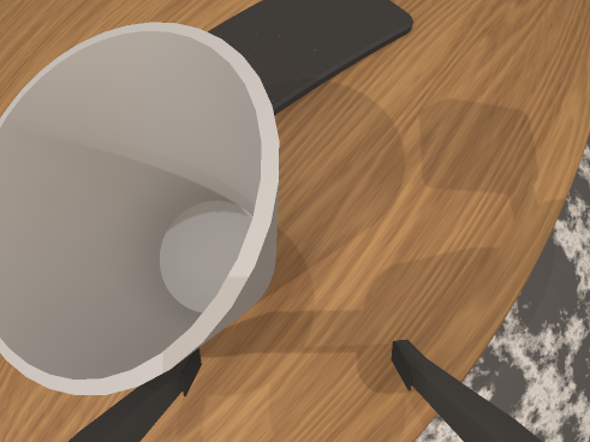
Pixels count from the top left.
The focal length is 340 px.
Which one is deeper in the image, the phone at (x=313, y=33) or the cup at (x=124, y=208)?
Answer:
The phone
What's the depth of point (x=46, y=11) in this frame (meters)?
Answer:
Approx. 0.227 meters
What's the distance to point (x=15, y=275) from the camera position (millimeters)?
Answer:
Approx. 70 millimeters
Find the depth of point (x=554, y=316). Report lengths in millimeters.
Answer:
Approx. 701 millimeters
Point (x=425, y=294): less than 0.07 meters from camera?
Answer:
No
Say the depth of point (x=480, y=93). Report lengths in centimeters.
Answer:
Approx. 17.0 centimeters
